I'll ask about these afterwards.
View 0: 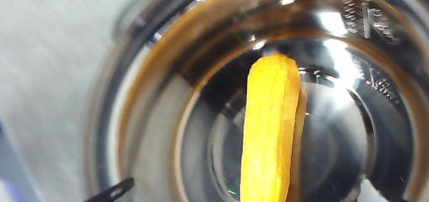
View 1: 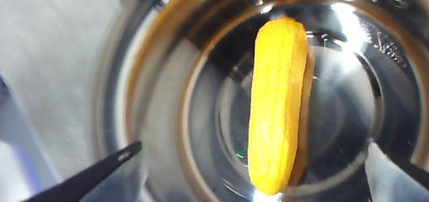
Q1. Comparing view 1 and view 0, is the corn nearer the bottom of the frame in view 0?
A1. Yes

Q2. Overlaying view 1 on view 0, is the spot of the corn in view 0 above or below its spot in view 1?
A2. Below

